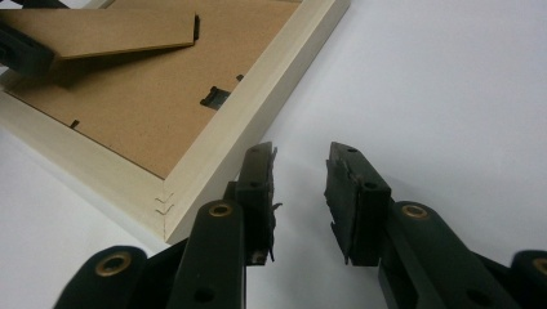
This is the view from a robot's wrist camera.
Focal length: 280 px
### Which object, point (257, 295) or point (187, 271), has more distance to the camera? Tell me briefly.
Point (257, 295) lies farther out.

### How long would a straight line from point (161, 223) to point (316, 209) be? Tell me briefly.
Around 71 mm.

### distance camera point (70, 68)
Tell me briefly.
Depth: 246 mm.

### Range to point (161, 223)? Tell me briefly.
Looks like 125 mm.

### How far is point (137, 168) from me, looking through this camera? Tell me briefly.
Roughly 147 mm.

### What distance separates point (316, 209) from the camera? Tell me briefly.
Its depth is about 133 mm.

### How far is point (70, 68) away from point (137, 168)? Tell me briefly.
Somewhere around 168 mm.

### Distance of point (47, 53) from the lens? Tell me briefly.
About 183 mm from the camera.

